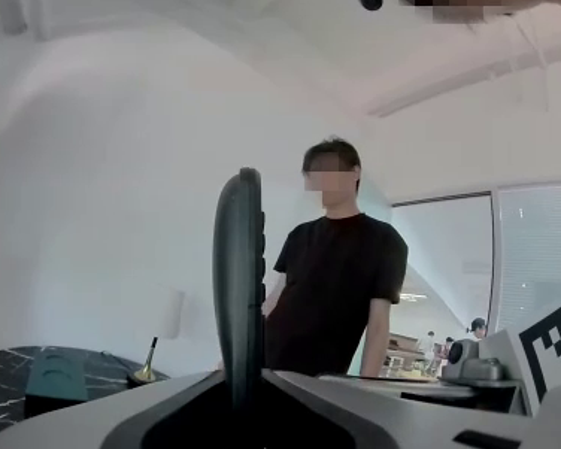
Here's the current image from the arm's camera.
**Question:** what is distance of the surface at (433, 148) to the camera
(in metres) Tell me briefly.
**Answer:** Roughly 1.96 m from the viewpoint.

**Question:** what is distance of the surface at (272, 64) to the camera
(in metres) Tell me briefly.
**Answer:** Roughly 1.43 m from the viewpoint.

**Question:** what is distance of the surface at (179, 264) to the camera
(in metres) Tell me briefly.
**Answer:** Roughly 0.92 m from the viewpoint.

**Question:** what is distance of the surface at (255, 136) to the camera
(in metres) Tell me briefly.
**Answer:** Roughly 1.26 m from the viewpoint.

